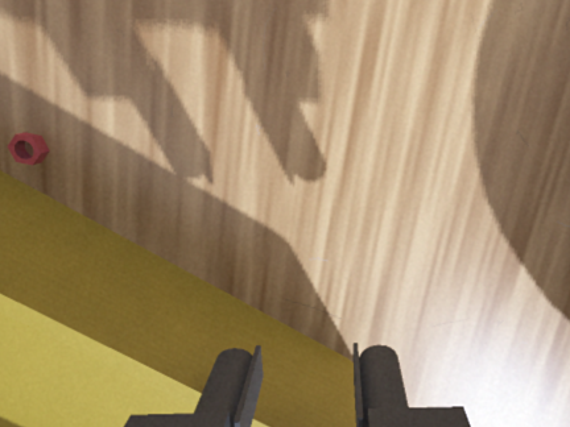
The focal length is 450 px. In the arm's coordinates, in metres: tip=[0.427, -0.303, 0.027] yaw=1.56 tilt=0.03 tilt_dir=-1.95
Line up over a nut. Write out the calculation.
Nut: at (23, 154)
Going straight down, the gripper lands at: (318, 289)
Gap right in the image: about -0.100 m
Gap up in the image: about 0.054 m
Image right, in the arm's axes = (cos(yaw), sin(yaw)) = (cos(1.56), sin(1.56)) = (0.011, 1.000)
Image up, in the arm's axes = (-sin(yaw), cos(yaw)) = (-1.000, 0.011)
Move = gap right * image right + gap up * image up = -0.100 * (0.011, 1.000) + 0.054 * (-1.000, 0.011) = (-0.055, -0.099) m
New position = tip + move = (0.427, -0.303) + (-0.055, -0.099) = (0.372, -0.402) m
Distance to move = sqrt((-0.055)^2 + (-0.099)^2) = 0.113 m
Lined up before moving (within 0.02 m)? 0.113 >= 0.02, so no
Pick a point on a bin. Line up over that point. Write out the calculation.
Bin: at (110, 307)
Going straight down, the gripper lands at: (318, 289)
Gap right in the image: about -0.058 m
Gap up in the image: about 0.014 m, after correcting for the viewing angle (in raw pixels, the point is below the landing spot)
Image right, in the arm's axes = (cos(yaw), sin(yaw)) = (cos(1.56), sin(1.56)) = (0.011, 1.000)
Image up, in the arm's axes = (-sin(yaw), cos(yaw)) = (-1.000, 0.011)
Move = gap right * image right + gap up * image up = -0.058 * (0.011, 1.000) + 0.014 * (-1.000, 0.011) = (-0.015, -0.058) m
New position = tip + move = (0.427, -0.303) + (-0.015, -0.058) = (0.412, -0.361) m
Distance to move = sqrt((-0.015)^2 + (-0.058)^2) = 0.060 m
Lined up before moving (within 0.02 m)? 0.060 >= 0.02, so no
